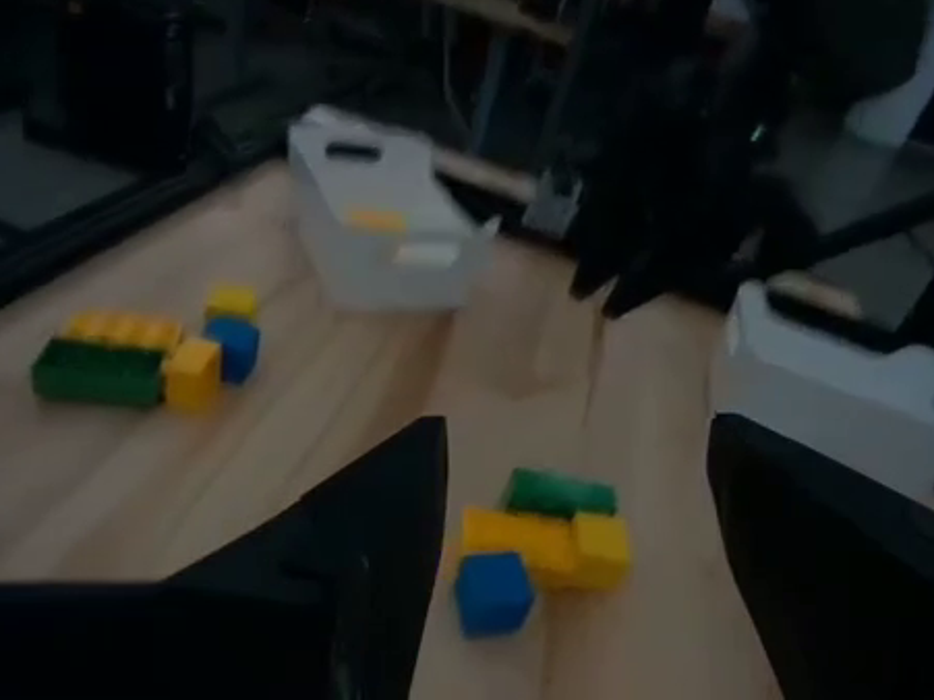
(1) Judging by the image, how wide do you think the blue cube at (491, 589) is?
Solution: I'd put it at 3.9 centimeters.
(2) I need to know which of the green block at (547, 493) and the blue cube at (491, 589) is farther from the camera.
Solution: Farther: the green block
